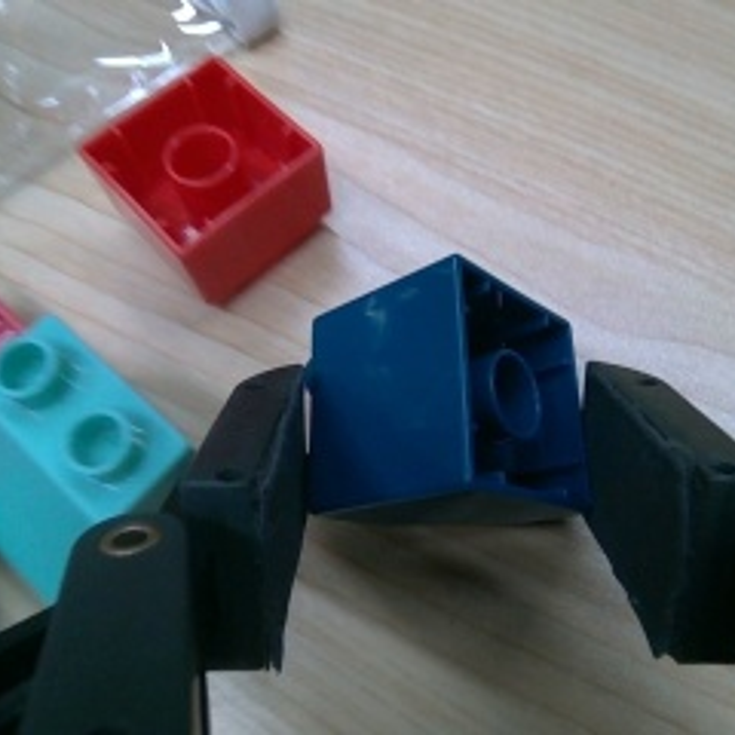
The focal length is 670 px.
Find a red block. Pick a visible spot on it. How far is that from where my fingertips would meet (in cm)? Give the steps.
Where the fingertips would meet: pixel (440, 406), depth ≈ 11.2 cm
Red block: pixel (206, 163), depth ≈ 12.2 cm
Ahead = object depth − fingertip depth = 12.2 − 11.2 = 1.0 cm
Right of the fingertips ≈ -4.2 cm
Down from the fingertips ≈ -4.4 cm
Straight-line distance = √(ahead² + right² + down²) = √(1.0² + (-4.2)² + (-4.4)²) = 6.2 cm
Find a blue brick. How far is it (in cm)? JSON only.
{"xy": [439, 369], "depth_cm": 7.7}
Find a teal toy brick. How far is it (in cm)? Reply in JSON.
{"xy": [71, 451], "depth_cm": 8.9}
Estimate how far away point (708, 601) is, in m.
0.069
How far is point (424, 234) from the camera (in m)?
0.134
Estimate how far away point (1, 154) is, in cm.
14.5
